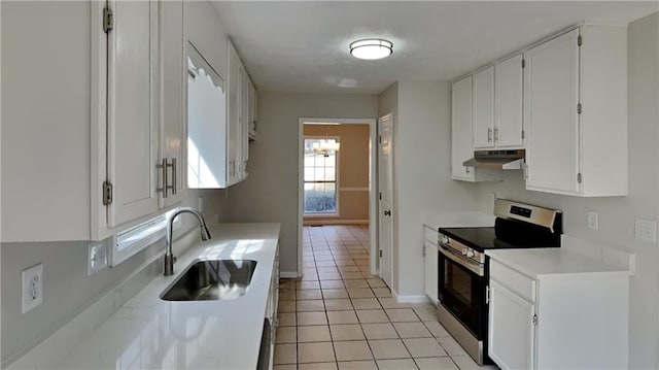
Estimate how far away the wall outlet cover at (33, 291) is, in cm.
112.4
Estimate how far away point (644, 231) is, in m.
2.35
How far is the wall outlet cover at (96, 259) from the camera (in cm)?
148.4
